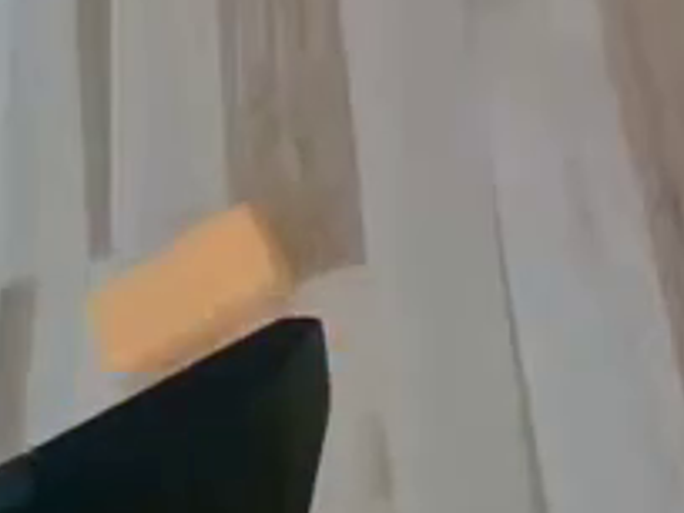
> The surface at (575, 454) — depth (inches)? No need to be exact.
12 inches.
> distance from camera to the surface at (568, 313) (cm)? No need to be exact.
31 centimetres.
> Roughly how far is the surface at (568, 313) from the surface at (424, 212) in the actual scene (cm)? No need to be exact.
6 centimetres.
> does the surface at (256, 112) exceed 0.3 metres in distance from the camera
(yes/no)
Yes.
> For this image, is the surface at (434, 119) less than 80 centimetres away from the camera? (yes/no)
Yes.
